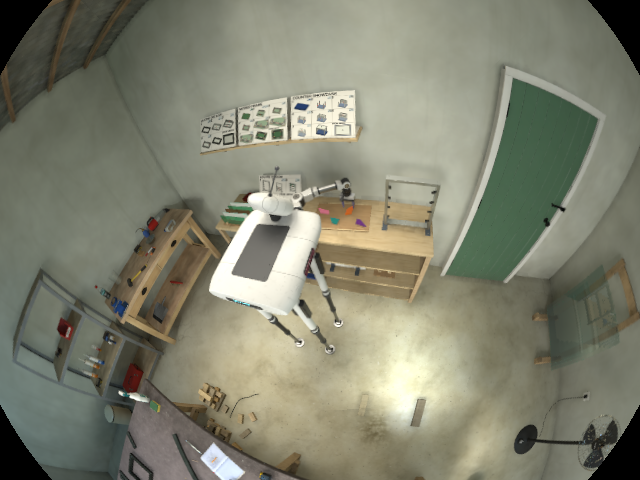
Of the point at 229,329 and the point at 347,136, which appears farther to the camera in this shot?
the point at 229,329

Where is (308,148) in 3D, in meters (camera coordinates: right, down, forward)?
(-0.088, -0.697, 1.551)

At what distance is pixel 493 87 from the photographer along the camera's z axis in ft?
2.428

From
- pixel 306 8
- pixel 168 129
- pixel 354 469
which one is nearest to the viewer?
pixel 306 8

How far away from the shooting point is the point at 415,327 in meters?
1.826

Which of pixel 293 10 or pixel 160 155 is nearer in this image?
pixel 293 10

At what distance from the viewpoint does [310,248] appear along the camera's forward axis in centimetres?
91.0

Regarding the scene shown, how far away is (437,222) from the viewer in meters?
1.716

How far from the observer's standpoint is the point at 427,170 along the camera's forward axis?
1377 mm

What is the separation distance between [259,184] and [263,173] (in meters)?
0.165

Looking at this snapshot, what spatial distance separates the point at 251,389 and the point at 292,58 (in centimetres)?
271.4

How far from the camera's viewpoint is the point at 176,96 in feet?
4.435

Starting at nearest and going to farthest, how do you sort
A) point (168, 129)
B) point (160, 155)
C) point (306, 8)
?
point (306, 8) < point (168, 129) < point (160, 155)

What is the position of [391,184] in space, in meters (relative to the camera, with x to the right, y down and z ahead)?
(0.555, -0.431, 1.585)

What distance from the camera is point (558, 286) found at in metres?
1.411

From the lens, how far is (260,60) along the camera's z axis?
1.046 metres

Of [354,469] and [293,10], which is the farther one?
[354,469]

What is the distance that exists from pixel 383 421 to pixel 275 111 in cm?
255.3

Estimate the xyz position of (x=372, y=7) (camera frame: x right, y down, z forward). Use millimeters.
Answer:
(277, -1228, 642)

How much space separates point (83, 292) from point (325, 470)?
2.995 meters

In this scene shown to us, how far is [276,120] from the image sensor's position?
4.219ft

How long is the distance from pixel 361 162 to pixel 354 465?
98.85 inches

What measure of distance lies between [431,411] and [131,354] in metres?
3.547
